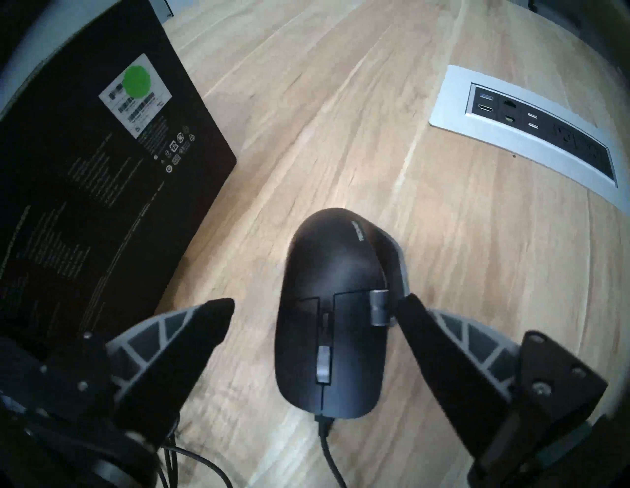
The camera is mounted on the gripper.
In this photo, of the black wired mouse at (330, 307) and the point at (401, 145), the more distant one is the point at (401, 145).
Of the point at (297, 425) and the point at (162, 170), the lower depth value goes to the point at (297, 425).
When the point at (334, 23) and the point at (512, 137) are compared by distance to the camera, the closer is the point at (512, 137).
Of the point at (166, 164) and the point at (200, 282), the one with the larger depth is the point at (200, 282).
